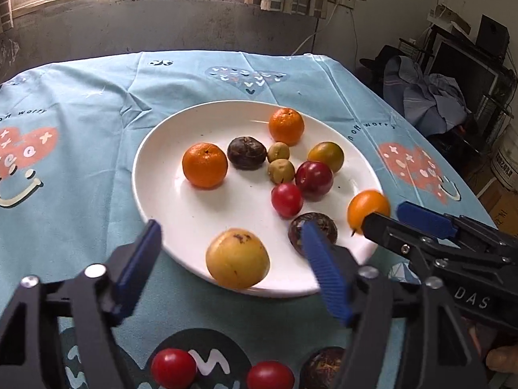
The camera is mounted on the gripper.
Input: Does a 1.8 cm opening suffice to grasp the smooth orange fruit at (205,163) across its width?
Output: no
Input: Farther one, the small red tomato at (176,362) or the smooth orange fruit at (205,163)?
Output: the smooth orange fruit
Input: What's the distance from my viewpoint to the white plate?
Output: 21.3 cm
